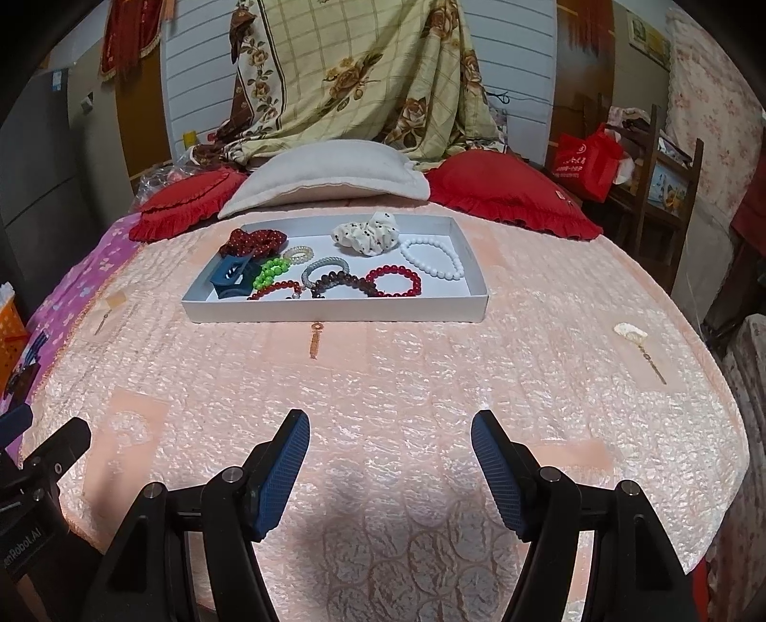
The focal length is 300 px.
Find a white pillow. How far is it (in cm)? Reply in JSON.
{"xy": [331, 169], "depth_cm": 48.4}
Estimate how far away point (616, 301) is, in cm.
33.0
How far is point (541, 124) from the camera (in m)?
0.92
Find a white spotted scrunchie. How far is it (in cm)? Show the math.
Position in the image: (376, 236)
Opposite edges: (341, 246), (396, 227)
Apparent span = sqrt((396 - 341)^2 + (246 - 227)^2) = 58 px
Actual span ≈ 7.8 cm
Distance from the camera = focal length * actual span / apparent span = 300 * 7.8 / 58 = 40.3 cm
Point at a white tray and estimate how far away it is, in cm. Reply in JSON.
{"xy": [445, 301], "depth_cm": 27.9}
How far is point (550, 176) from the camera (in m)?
1.03
